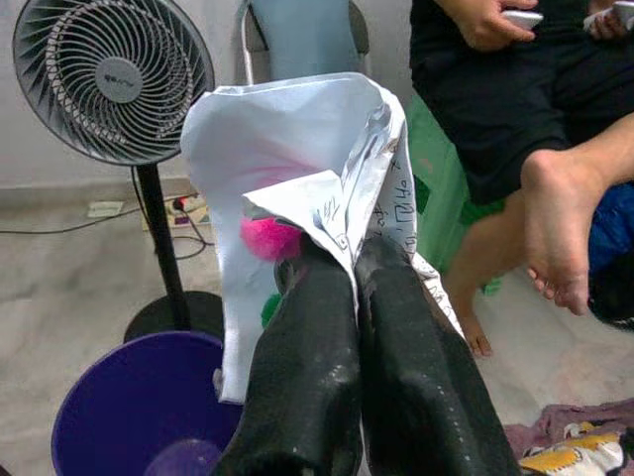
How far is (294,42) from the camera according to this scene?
3.908 feet

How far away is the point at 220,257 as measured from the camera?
0.421ft

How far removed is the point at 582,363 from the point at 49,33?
1.294 metres

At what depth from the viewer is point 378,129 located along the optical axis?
9.3cm

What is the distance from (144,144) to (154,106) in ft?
0.202

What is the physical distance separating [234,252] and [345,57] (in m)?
1.269

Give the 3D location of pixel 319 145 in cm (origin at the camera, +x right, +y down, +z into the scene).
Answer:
(0.1, -2.3, 10.2)

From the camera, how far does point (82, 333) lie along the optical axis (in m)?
1.012

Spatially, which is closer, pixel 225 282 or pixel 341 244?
pixel 341 244

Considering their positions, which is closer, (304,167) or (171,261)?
(304,167)

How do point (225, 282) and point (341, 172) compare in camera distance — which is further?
point (225, 282)

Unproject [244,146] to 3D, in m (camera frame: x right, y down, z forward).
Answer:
(-0.019, -0.024, 0.108)

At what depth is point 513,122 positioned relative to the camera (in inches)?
28.95

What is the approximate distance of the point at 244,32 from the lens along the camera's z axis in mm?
1192

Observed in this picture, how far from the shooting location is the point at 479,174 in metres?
0.815

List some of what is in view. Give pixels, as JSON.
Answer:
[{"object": "crinkly wrapper", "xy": [297, 178]}]

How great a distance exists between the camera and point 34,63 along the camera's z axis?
54.7 cm

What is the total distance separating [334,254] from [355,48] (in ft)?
4.374
